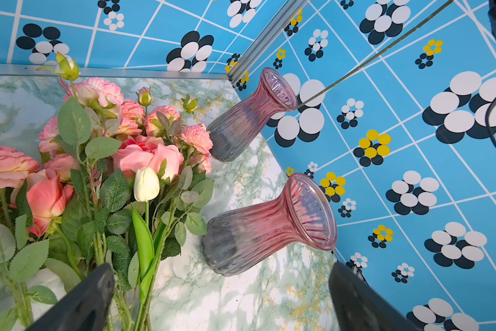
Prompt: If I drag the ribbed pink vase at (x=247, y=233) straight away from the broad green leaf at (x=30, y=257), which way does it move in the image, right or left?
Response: right

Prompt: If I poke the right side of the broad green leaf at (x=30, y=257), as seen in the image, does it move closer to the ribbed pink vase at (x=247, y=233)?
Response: no

